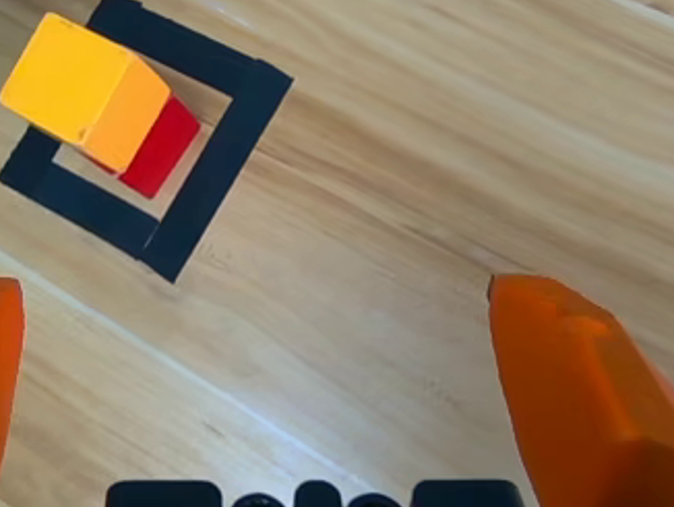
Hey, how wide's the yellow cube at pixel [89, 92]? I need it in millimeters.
38 mm.
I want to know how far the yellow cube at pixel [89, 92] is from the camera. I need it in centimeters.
28.2 cm.
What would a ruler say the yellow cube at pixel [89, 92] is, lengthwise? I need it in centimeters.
5.3 cm.
